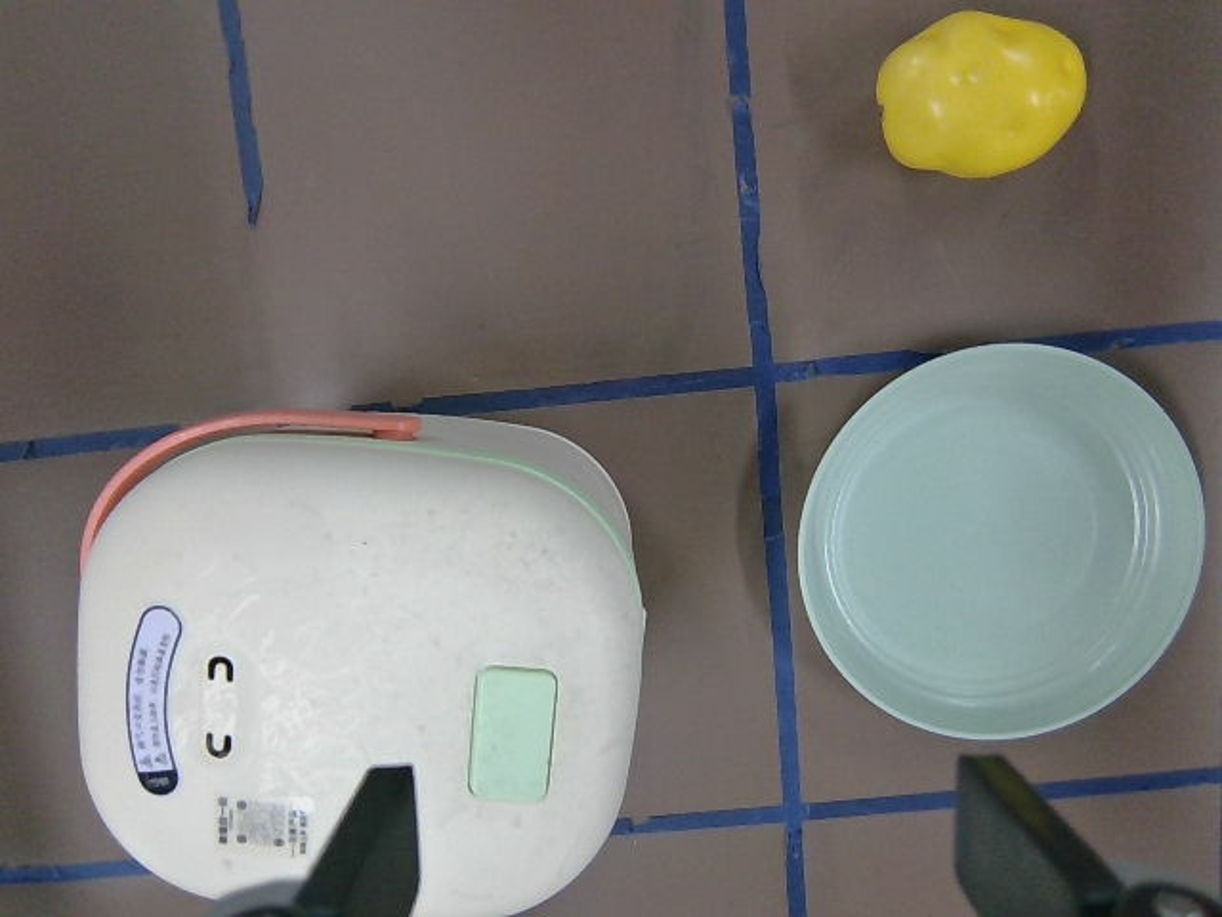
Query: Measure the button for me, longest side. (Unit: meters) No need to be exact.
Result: 0.05 m
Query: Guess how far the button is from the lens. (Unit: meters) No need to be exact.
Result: 0.29 m
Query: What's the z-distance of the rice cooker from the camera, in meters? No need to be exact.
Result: 0.28 m
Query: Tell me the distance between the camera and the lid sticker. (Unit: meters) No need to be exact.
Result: 0.29 m
